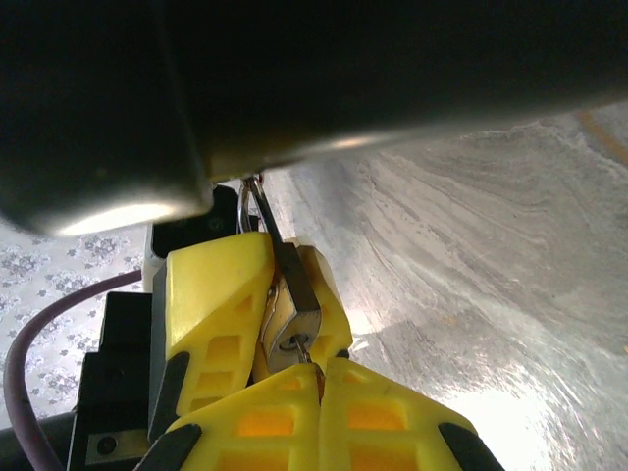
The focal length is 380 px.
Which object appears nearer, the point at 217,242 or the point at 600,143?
the point at 600,143

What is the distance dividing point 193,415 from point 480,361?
98 millimetres

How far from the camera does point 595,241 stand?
0.251 ft

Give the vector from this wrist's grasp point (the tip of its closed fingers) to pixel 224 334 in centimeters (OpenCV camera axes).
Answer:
(-2.6, -0.8, 1.2)

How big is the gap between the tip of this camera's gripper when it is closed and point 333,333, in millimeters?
29

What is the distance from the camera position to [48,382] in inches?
27.29

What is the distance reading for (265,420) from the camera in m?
0.07

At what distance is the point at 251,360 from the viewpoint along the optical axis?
115 mm

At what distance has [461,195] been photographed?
0.12m

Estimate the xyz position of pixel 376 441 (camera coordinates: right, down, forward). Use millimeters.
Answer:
(9, 32, 59)

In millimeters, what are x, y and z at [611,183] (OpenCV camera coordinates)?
(55, -10, 71)

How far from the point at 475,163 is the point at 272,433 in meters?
0.09

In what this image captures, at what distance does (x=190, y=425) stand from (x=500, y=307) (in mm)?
88

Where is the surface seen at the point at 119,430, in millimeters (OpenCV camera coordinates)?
(-71, 71, 138)

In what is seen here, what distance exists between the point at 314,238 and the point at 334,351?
0.21m

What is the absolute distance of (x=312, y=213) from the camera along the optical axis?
32.0 cm

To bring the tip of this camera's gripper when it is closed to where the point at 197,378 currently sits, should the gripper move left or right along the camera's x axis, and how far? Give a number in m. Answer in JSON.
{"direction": "left", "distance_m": 0.035}

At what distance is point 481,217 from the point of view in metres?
0.11

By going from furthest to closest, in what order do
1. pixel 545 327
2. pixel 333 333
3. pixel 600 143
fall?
pixel 333 333 → pixel 545 327 → pixel 600 143

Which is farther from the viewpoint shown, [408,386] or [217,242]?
[408,386]

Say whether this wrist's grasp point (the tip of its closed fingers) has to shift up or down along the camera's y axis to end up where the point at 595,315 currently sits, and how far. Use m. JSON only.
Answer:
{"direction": "up", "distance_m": 0.019}

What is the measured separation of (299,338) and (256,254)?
26mm

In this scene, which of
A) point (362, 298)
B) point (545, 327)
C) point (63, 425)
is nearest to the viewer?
point (545, 327)

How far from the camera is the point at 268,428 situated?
0.241 ft

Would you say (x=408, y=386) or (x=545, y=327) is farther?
(x=408, y=386)

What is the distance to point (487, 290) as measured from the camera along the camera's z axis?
11.5 cm
